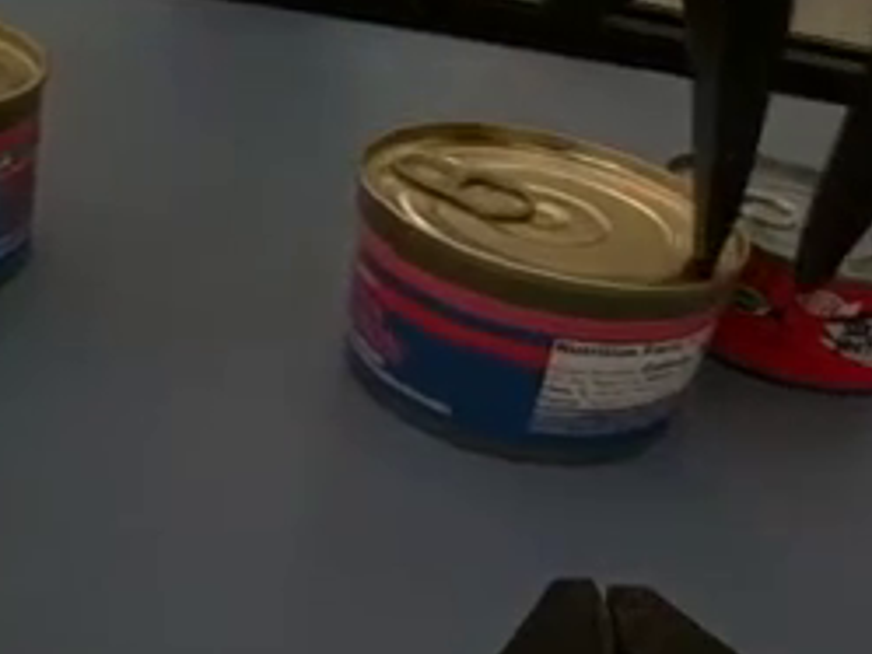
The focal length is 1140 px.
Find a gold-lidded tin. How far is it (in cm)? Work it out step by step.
Pixel: (534, 302)
Endpoints: (358, 251), (708, 338)
Span in pixels = sqrt((708 - 358)**2 + (338 - 251)**2) = 361 px
Physical span ~ 7.4 cm
Depth = focal length * physical span / span in pixels = 1140 * 7.4 / 361 = 23.4 cm
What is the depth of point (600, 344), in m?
0.222
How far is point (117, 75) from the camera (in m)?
0.373
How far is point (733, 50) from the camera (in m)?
0.221
